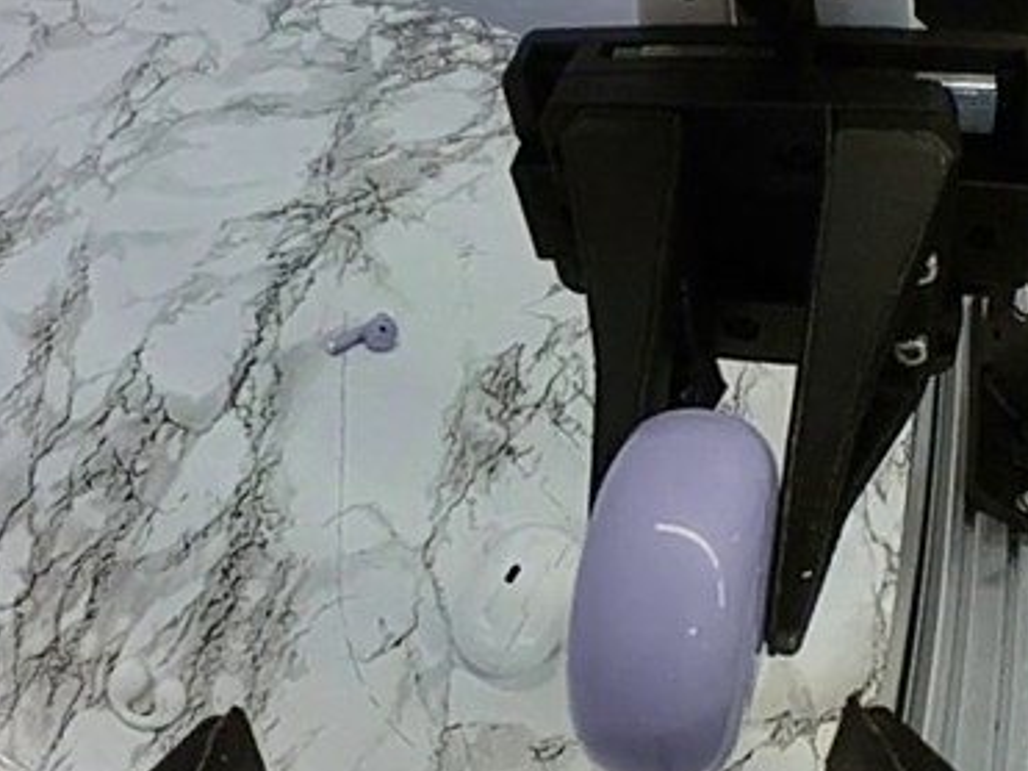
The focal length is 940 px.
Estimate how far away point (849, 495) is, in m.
0.135
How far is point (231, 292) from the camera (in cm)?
43.4
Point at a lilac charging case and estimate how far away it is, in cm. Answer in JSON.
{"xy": [677, 550], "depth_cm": 10.6}
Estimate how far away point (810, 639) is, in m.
0.371
